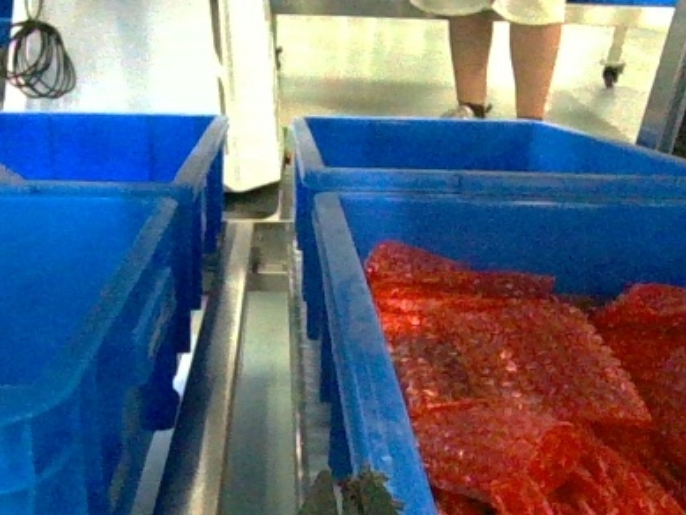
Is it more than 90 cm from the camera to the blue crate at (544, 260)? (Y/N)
N

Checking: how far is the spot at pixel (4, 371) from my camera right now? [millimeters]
The depth is 540 mm.

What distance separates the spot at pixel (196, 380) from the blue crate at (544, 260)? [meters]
approx 0.293 m

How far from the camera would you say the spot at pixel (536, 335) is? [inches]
Somewhere near 17.8 in.

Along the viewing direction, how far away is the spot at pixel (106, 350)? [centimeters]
It's about 28.2 cm away.

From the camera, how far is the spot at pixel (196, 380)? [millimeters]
Maybe 565 mm.

